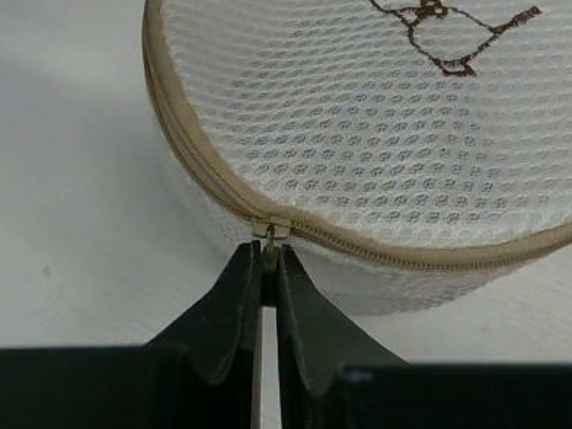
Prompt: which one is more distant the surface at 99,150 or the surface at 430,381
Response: surface at 99,150

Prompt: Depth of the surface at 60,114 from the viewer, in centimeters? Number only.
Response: 33.0

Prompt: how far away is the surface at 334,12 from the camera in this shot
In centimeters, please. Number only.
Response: 16.6

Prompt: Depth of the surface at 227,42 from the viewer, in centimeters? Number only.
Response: 16.4

